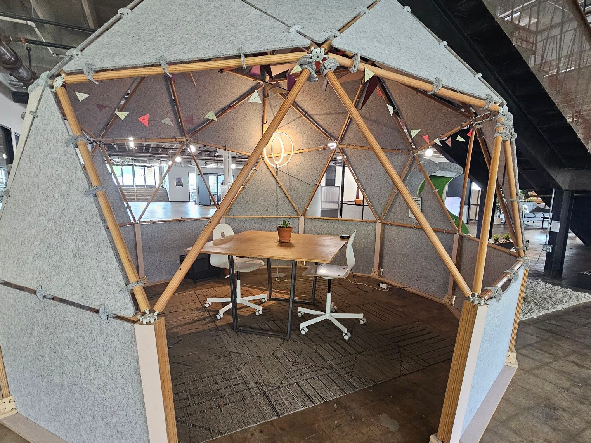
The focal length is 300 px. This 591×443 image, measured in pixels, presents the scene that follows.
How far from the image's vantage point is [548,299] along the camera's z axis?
476cm

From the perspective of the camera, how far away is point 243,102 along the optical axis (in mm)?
5200

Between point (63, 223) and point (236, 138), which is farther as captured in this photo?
point (236, 138)

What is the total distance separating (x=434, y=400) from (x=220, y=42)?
2931 millimetres

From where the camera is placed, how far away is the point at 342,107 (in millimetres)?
5222

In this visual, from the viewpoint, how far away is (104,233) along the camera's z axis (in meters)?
1.58

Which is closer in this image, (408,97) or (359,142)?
(408,97)

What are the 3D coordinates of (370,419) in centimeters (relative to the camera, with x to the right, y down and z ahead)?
(58, 152, 218)

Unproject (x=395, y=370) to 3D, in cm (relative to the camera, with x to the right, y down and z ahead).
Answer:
(97, 145, 279)

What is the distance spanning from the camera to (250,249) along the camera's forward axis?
3675 millimetres

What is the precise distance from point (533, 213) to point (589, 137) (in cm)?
1075

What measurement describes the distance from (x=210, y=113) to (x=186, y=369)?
262 centimetres

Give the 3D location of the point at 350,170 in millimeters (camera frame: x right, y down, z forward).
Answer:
(1116, -996, 6194)

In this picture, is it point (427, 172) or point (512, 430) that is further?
point (427, 172)

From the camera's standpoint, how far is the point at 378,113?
505 cm

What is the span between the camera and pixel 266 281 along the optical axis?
565 centimetres

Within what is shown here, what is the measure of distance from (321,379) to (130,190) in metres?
24.4

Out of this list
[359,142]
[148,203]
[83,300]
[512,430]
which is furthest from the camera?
[359,142]

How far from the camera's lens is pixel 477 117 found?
302cm

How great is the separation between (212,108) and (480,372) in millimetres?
4871

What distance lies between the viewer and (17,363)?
6.74 feet

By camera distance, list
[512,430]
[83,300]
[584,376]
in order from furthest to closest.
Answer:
[584,376], [512,430], [83,300]

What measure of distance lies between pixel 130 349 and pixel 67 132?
121 cm
